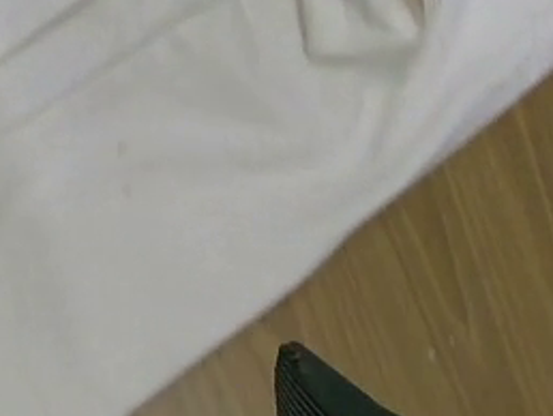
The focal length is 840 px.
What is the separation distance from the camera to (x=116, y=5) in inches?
13.61

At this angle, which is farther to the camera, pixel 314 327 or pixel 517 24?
pixel 517 24

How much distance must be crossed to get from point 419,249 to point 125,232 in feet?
0.410

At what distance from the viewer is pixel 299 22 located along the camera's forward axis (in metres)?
0.366

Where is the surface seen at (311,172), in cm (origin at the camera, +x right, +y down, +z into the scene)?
(1.4, -1.4, 35.8)

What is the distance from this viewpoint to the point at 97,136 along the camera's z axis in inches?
13.24

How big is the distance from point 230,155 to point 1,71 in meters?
0.099

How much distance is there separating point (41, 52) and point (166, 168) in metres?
0.069

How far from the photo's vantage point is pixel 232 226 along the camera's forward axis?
34.6 centimetres

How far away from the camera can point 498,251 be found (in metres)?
0.379

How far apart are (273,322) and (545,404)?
0.124 m

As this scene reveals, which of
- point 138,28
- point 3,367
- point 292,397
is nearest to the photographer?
point 292,397

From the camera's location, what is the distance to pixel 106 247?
332 millimetres

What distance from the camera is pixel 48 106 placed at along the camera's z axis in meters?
0.333

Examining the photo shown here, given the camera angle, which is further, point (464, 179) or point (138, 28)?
point (464, 179)

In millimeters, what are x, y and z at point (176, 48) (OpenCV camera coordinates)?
(-42, -66, 350)

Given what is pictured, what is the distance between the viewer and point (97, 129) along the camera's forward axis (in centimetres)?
33.7

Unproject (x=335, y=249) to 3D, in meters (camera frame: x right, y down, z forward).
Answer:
(0.023, 0.018, 0.358)

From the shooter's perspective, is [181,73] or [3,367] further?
[181,73]

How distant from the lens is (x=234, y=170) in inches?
13.77

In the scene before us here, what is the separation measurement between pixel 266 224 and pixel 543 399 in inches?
5.57

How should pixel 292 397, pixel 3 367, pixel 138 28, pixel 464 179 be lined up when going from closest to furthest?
pixel 292 397 < pixel 3 367 < pixel 138 28 < pixel 464 179

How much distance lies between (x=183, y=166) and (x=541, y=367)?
176mm
